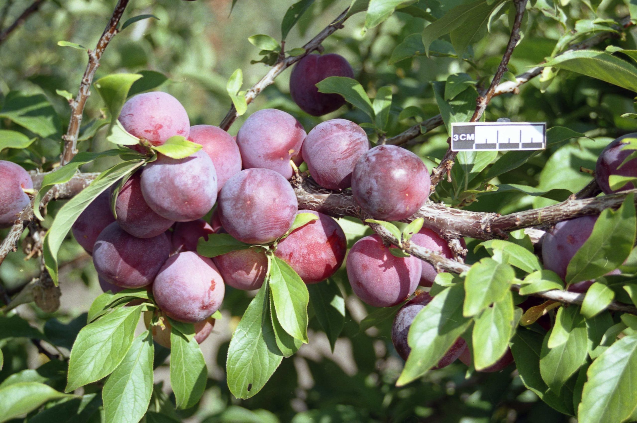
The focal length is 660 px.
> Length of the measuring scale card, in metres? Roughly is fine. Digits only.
0.04
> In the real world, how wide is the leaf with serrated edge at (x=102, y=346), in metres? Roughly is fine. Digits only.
0.02
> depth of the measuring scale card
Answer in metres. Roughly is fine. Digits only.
0.30
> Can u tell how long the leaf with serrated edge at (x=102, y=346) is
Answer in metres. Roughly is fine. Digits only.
0.05
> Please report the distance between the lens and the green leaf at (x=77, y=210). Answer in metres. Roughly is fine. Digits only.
0.26
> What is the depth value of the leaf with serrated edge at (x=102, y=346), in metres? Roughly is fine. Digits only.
0.30
